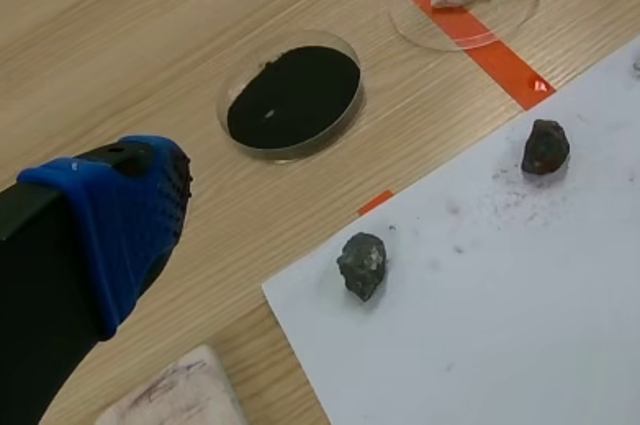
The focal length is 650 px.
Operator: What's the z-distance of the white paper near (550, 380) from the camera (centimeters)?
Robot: ~26 cm.
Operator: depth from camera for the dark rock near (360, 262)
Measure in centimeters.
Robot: ~29 cm.
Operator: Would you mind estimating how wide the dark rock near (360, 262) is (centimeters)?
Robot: ~2 cm.
